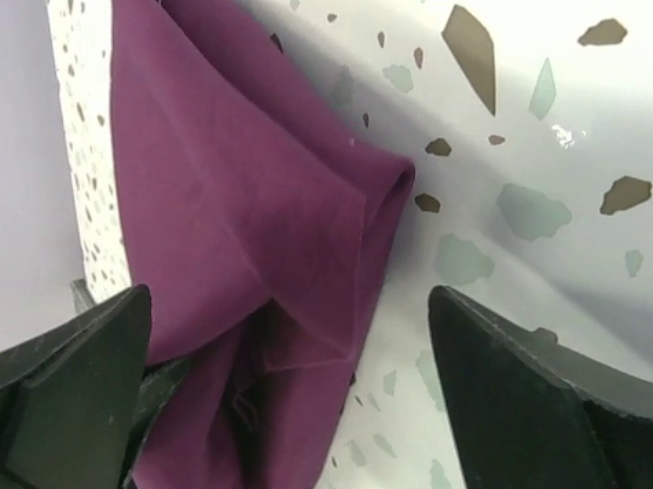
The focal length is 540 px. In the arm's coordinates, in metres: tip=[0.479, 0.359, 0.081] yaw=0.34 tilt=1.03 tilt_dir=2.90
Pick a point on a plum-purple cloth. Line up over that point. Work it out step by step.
Plum-purple cloth: pixel (260, 212)
Where the gripper would land: (442, 245)
Error right in the picture: about -0.037 m
Error up in the picture: about 0.012 m
Picture right, in the arm's axes = (cos(yaw), sin(yaw)) = (cos(0.34), sin(0.34)) = (0.943, 0.333)
Picture up, in the arm's axes = (-sin(yaw), cos(yaw)) = (-0.333, 0.943)
Move = error right * picture right + error up * picture up = -0.037 * (0.943, 0.333) + 0.012 * (-0.333, 0.943) = (-0.039, -0.001) m
Target = tip + move = (0.479, 0.359) + (-0.039, -0.001) = (0.440, 0.358) m
Distance to move = sqrt((-0.039)^2 + (-0.001)^2) = 0.039 m
Lined up to begin with (within 0.02 m)? 0.039 >= 0.02, so no
